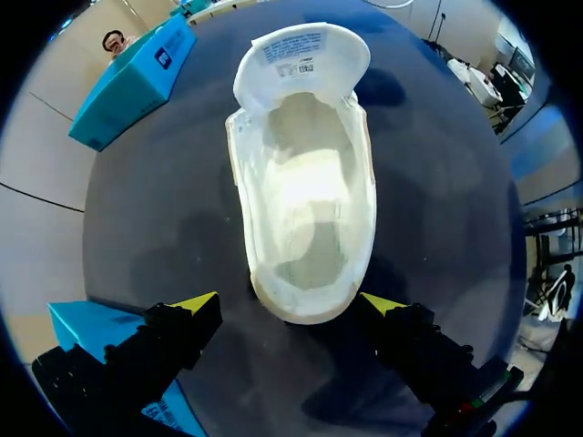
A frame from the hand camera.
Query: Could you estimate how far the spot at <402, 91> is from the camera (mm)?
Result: 212 millimeters
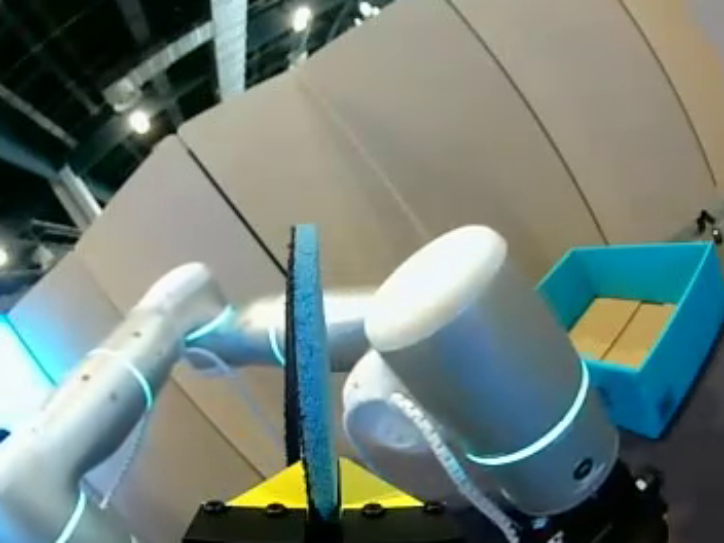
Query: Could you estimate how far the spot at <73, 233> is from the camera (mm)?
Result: 5639 millimeters
